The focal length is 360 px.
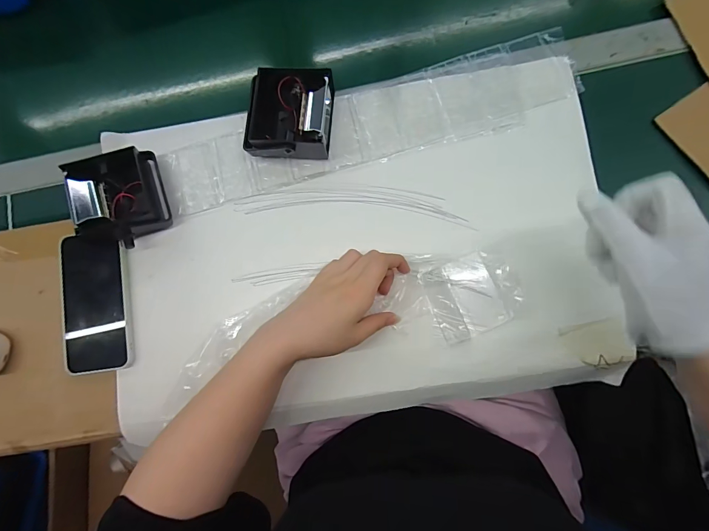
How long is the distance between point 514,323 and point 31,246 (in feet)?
1.822

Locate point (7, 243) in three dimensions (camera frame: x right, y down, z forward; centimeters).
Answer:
(-42.3, -2.7, 41.6)

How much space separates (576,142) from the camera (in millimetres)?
410

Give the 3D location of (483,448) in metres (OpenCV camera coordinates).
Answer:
(0.164, 0.235, 0.467)

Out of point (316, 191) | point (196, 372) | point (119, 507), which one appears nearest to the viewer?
point (119, 507)

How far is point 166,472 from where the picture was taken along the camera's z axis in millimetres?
290

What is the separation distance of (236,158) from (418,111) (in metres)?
0.218

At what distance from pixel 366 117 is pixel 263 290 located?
231 mm

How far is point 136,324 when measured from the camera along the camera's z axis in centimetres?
39.1

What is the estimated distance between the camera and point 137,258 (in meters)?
0.395

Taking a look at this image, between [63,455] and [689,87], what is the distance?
1.276m

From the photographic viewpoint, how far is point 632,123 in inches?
16.04

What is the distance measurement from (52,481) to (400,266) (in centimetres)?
97.2

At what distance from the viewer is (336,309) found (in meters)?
0.329

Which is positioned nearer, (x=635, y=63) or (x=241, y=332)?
(x=241, y=332)

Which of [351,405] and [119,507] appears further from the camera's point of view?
[351,405]

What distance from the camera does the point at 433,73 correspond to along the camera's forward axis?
1.379ft

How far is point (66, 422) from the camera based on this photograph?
15.19 inches

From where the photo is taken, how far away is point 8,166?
1.367 ft

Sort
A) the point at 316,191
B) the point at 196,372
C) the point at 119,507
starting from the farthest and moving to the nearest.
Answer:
the point at 316,191
the point at 196,372
the point at 119,507

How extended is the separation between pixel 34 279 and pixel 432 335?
0.465 m

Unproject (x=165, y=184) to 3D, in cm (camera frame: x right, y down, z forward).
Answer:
(-22.3, -9.5, 40.9)

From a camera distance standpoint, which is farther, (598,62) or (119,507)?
(598,62)
